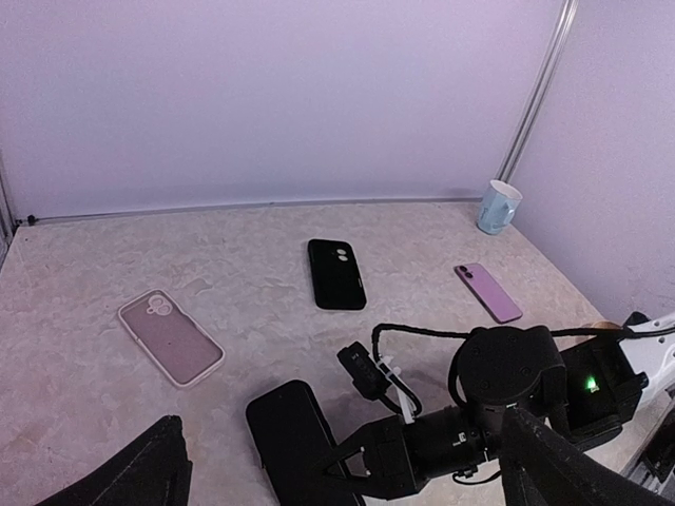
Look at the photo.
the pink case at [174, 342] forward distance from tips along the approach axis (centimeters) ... 27
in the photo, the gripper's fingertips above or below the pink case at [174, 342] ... below
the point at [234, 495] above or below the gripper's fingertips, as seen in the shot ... below
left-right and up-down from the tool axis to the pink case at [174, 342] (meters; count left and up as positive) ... 0.20, -0.20
